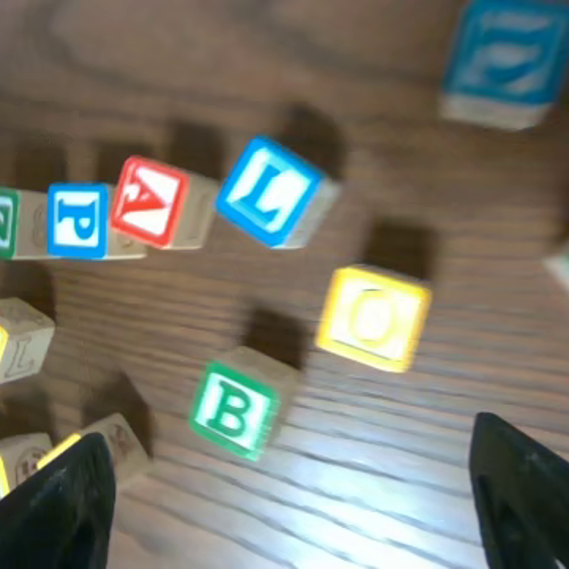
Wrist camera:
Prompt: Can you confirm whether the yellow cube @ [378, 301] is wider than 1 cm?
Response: Yes

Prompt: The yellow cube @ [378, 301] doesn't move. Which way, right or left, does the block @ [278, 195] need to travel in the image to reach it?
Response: right

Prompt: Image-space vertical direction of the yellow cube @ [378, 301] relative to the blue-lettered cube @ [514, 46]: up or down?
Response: down

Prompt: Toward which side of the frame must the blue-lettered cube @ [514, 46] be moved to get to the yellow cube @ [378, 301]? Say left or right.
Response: left

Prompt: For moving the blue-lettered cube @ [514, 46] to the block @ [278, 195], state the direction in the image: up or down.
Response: down

